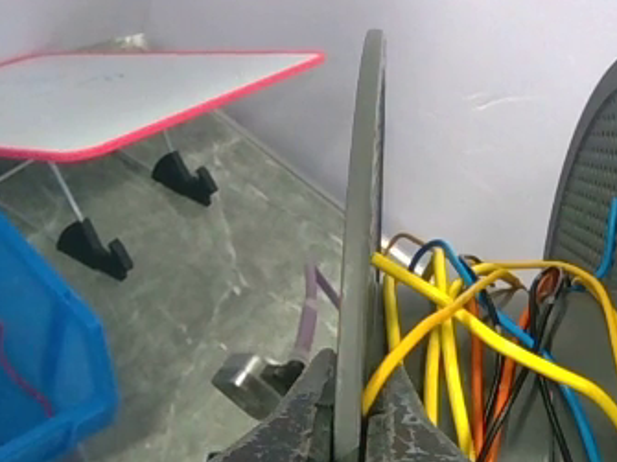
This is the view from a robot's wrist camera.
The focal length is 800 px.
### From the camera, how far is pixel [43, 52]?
approximately 98.6 centimeters

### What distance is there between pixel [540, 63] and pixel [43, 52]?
approximately 57.8 centimeters

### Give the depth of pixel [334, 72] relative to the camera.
approximately 94.9 centimeters

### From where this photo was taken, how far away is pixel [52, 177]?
approximately 83.8 centimeters

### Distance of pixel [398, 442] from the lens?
approximately 9.6 centimeters

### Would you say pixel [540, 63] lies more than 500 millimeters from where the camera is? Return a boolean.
true

